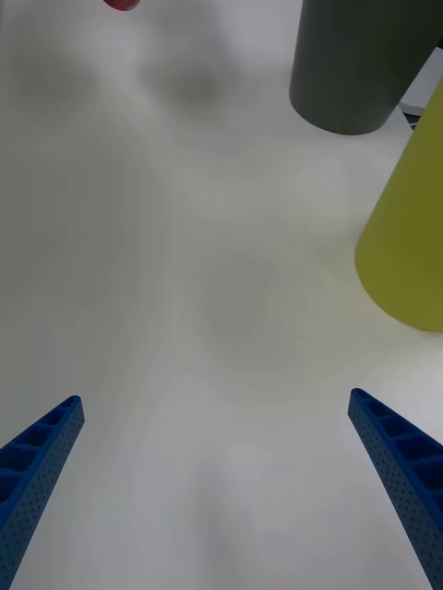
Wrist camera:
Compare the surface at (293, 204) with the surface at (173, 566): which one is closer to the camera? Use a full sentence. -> Of the surface at (293, 204) and the surface at (173, 566), nearest the camera position is the surface at (173, 566).
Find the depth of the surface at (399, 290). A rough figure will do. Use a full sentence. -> Seen from the camera, the surface at (399, 290) lies at a depth of 0.38 metres.
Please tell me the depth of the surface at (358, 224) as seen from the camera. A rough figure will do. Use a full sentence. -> From the lens, the surface at (358, 224) is about 0.47 metres away.
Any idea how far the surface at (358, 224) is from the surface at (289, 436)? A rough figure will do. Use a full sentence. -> A string stretched from the surface at (358, 224) to the surface at (289, 436) would measure 0.29 metres.
